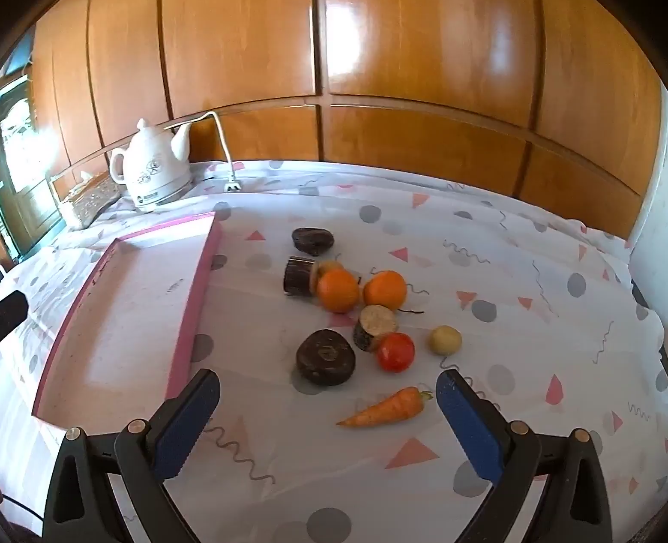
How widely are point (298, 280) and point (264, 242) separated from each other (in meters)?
0.112

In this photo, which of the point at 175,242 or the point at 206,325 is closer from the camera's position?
the point at 206,325

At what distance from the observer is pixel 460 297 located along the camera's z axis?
25.9 centimetres

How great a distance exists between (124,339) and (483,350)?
1.160ft

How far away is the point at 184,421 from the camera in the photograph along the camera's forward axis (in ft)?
0.224

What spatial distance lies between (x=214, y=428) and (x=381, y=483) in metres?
0.123

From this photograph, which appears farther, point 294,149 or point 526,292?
point 294,149

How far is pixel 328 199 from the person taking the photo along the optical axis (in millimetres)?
377

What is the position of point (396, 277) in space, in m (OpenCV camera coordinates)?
(0.056, 0.005, 0.231)

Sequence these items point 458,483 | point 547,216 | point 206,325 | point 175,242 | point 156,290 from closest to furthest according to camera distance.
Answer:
1. point 458,483
2. point 206,325
3. point 156,290
4. point 175,242
5. point 547,216

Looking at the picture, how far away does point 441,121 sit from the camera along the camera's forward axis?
1.250ft

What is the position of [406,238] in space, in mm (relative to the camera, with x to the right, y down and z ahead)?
(96, -44, 338)

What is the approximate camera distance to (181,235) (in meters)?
0.333

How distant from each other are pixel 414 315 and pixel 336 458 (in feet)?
0.485

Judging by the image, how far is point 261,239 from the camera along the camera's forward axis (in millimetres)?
331

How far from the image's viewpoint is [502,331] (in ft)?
0.727

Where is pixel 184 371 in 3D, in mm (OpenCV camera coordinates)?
(-116, 76, 170)

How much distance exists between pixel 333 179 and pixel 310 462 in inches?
16.52

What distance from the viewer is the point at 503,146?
0.367 m

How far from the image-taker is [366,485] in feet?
0.410

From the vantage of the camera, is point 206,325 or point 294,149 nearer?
point 206,325

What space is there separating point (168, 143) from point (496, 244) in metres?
0.604

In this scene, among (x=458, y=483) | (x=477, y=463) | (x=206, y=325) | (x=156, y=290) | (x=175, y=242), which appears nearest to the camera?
(x=477, y=463)
